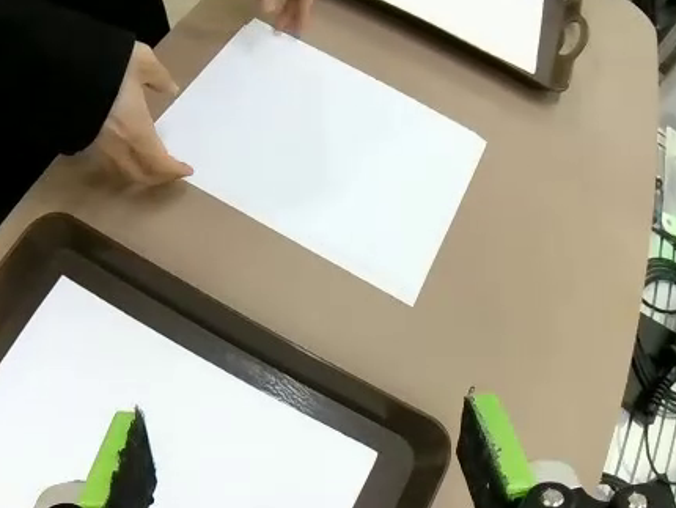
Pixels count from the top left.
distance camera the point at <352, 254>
about 51.0 cm
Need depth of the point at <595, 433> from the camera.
about 49.2 cm
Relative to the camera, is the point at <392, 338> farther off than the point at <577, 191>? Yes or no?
no
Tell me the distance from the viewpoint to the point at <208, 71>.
about 56.0 cm
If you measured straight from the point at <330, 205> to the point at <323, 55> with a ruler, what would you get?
about 19.0 cm
